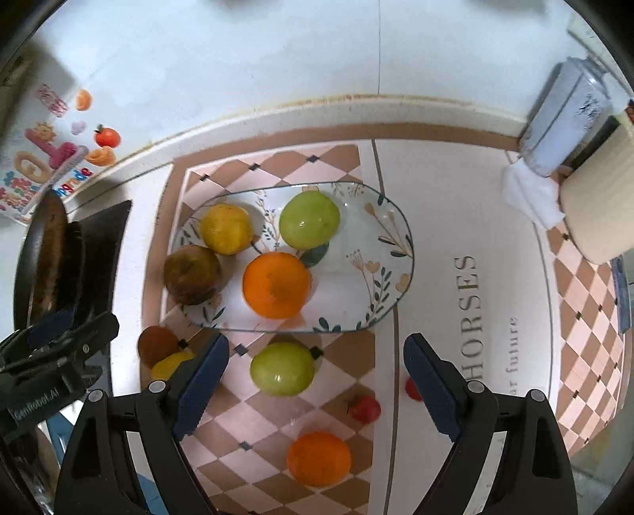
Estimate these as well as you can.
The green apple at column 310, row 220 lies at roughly 219 millimetres from the camera.
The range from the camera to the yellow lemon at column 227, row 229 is 229 millimetres.
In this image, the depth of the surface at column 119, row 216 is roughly 339 millimetres.
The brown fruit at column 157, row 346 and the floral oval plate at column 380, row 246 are 268 millimetres apart.
